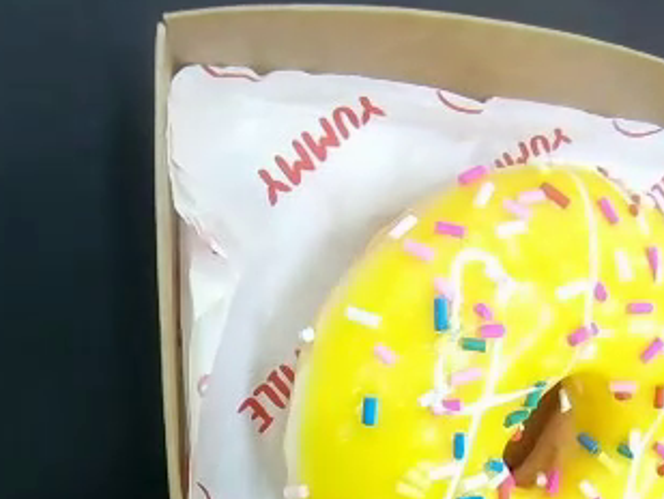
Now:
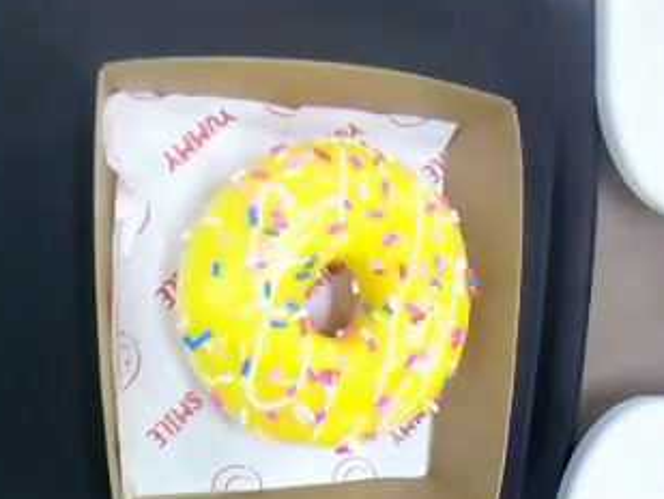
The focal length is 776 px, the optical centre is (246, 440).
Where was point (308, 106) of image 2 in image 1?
[501, 98]
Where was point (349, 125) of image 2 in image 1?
[554, 130]
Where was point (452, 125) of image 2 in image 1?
out of view
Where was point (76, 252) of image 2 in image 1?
[107, 343]
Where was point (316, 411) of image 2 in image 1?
out of view
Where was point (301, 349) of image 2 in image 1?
out of view
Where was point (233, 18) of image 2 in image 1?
out of view
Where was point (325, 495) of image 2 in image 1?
out of view
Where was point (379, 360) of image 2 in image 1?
out of view
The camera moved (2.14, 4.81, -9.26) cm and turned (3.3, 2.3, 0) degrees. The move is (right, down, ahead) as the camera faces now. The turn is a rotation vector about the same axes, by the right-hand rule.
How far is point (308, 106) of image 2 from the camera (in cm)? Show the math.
Same point in image 1: (501, 98)
Lens distortion: too large to triangulate
Depth ≈ 22.9 cm
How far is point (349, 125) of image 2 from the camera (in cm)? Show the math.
Same point in image 1: (554, 130)
Lens distortion: too large to triangulate
Depth ≈ 23.5 cm
